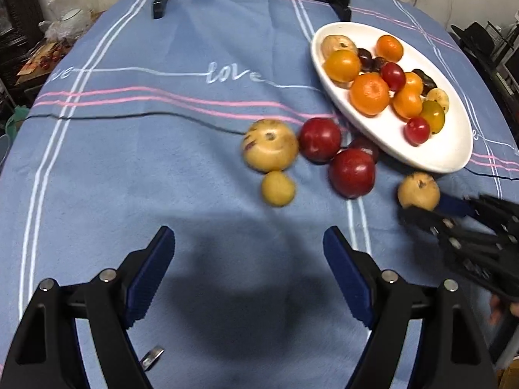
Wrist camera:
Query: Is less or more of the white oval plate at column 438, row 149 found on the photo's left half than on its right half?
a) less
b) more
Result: a
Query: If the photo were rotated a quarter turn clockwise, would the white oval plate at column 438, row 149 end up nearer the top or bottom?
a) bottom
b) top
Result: a
